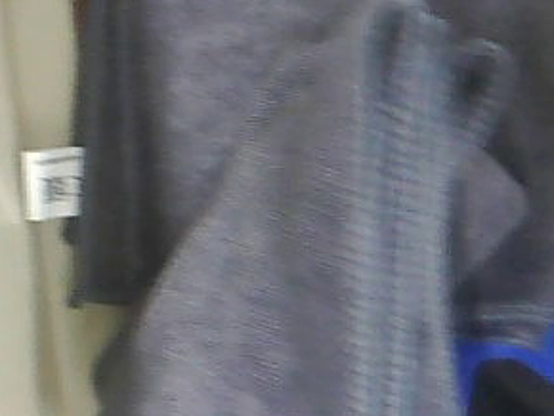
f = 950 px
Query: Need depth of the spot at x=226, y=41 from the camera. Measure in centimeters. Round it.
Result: 36
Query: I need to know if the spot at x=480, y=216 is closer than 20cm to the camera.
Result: no
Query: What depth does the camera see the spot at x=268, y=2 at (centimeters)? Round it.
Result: 36
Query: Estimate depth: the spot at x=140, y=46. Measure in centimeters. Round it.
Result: 36
